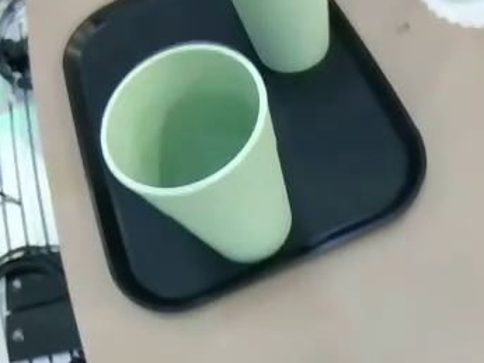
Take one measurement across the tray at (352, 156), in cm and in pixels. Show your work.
Actual size ≈ 26.0 cm
Edge pixels: (89, 180), (372, 59)
Size in pixels = sqrt((372 - 89)^2 + (180 - 59)^2) = 308 px
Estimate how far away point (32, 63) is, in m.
0.489
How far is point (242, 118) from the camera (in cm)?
30.1
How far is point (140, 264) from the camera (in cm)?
39.6
